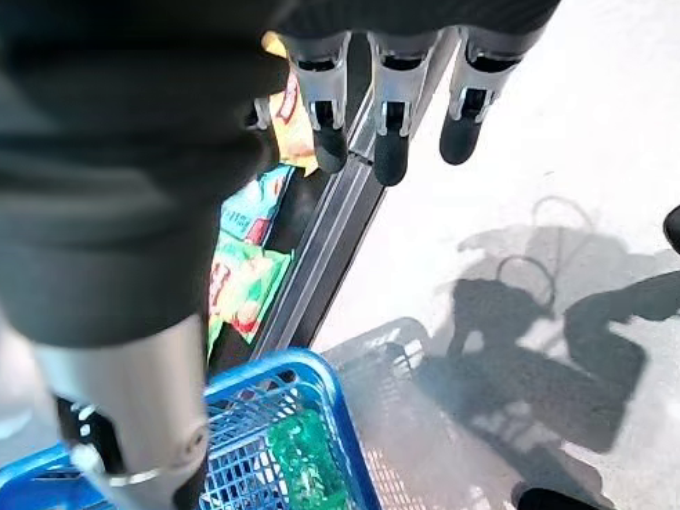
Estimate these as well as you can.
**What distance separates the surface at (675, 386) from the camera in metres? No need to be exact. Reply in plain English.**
Its depth is about 0.55 meters.

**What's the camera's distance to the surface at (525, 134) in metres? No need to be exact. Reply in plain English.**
Around 0.63 meters.

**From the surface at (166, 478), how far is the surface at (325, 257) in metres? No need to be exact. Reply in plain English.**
Close to 0.54 meters.

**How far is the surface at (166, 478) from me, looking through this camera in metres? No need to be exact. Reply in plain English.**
I'd say 0.08 meters.

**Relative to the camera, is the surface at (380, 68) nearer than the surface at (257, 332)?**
yes

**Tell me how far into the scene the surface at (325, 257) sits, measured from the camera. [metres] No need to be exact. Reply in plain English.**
Around 0.61 meters.

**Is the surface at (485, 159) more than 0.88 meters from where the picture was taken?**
no

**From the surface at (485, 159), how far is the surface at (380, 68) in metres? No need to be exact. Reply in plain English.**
Just about 0.54 meters.

